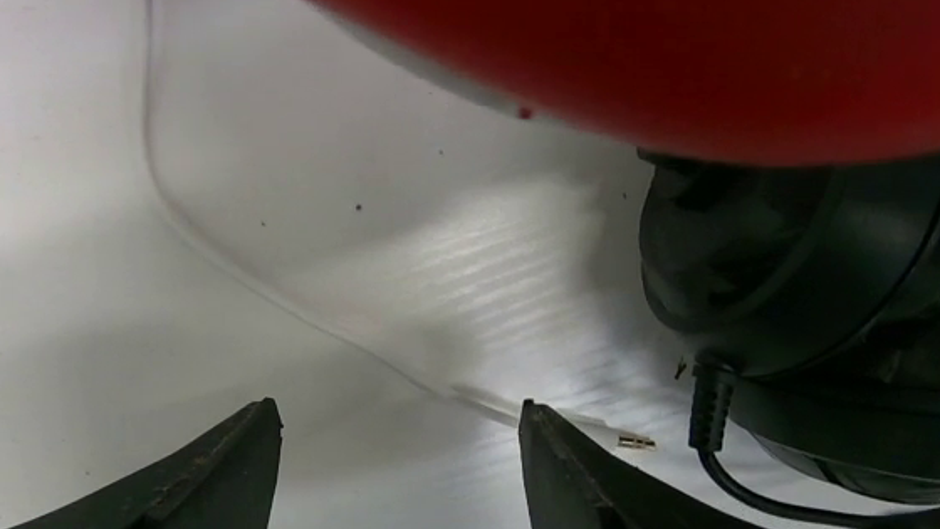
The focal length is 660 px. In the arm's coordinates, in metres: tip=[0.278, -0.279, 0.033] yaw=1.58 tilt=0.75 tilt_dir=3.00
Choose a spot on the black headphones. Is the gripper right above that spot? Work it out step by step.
Black headphones: at (799, 279)
Going straight down, the gripper lands at: (387, 391)
Error right in the picture ≈ 0.067 m
Error up in the picture ≈ 0.032 m
Picture right, in the arm's axes = (cos(yaw), sin(yaw)) = (cos(1.58), sin(1.58)) = (-0.009, 1.000)
Picture up, in the arm's axes = (-sin(yaw), cos(yaw)) = (-1.000, -0.009)
Move = error right × picture right + error up × picture up = 0.067 × (-0.009, 1.000) + 0.032 × (-1.000, -0.009) = (-0.033, 0.067) m
Goal = tip + move = (0.278, -0.279) + (-0.033, 0.067) = (0.245, -0.212) m
Distance to move = √((-0.033)² + 0.067²) = 0.075 m
Lined up (within 0.02 m)? 0.075 ≥ 0.02, so no
